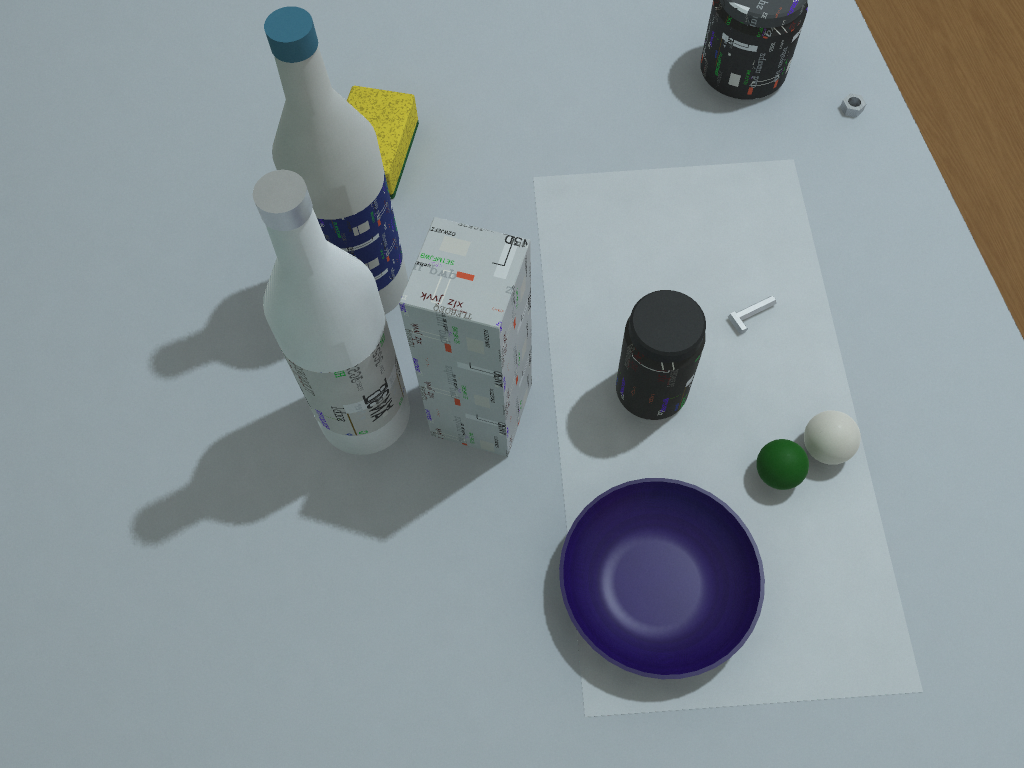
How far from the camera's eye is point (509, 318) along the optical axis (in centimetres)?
63.0

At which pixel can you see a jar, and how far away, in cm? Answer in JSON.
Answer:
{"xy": [660, 354], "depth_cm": 70.4}

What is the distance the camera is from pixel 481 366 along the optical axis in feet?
2.159

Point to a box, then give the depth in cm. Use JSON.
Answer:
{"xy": [471, 332], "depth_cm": 61.8}

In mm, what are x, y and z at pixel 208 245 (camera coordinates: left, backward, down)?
(277, -893, -127)

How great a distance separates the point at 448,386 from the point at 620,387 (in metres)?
0.159

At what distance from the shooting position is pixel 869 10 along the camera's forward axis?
2093mm

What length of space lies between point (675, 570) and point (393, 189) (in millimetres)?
427

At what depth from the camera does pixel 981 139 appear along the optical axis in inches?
76.23

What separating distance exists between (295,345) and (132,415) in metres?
0.262

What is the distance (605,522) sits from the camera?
75.5 centimetres

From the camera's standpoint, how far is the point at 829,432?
0.754 m

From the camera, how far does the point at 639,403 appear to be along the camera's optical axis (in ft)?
2.560

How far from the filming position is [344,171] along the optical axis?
0.683 metres

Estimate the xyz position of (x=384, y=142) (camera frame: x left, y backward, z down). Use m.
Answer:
(0.116, -0.890, -0.220)

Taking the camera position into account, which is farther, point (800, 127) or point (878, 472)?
point (800, 127)

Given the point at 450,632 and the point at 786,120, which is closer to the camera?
the point at 450,632

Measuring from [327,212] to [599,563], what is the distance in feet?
1.092

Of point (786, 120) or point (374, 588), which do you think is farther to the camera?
point (786, 120)
